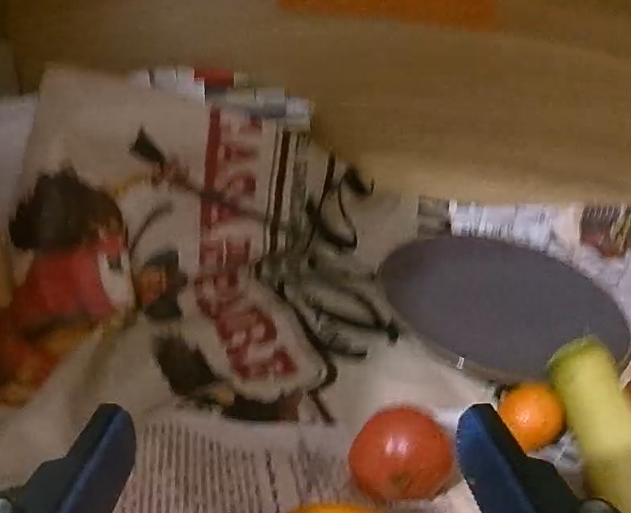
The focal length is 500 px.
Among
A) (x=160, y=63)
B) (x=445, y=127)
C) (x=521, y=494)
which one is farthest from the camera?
(x=445, y=127)

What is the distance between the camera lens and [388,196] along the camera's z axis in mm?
460

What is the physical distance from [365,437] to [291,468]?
4.1 centimetres

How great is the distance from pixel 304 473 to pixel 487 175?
382mm

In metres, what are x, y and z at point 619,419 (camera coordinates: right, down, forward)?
(0.147, 0.076, 0.197)

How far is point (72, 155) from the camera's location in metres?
0.29

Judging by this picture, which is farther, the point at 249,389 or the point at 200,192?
the point at 200,192

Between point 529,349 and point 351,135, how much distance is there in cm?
25.9

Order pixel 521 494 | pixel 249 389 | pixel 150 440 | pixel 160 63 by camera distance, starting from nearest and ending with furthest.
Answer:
pixel 521 494
pixel 150 440
pixel 249 389
pixel 160 63

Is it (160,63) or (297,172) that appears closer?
(297,172)

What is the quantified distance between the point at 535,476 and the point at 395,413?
0.416 feet

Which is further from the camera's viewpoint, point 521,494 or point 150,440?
point 150,440

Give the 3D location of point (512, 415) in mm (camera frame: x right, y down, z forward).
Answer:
(100, 79, 226)

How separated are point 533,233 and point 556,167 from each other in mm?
78

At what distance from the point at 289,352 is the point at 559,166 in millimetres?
378

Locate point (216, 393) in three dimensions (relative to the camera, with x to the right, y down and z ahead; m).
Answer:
(-0.053, 0.074, 0.257)

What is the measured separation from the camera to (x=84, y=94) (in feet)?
0.97

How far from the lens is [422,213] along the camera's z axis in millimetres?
484

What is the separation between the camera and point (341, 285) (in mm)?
372

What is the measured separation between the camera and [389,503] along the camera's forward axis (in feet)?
0.65

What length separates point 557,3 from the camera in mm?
408

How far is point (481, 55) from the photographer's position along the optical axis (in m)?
0.43

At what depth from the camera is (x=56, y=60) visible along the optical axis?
394 mm
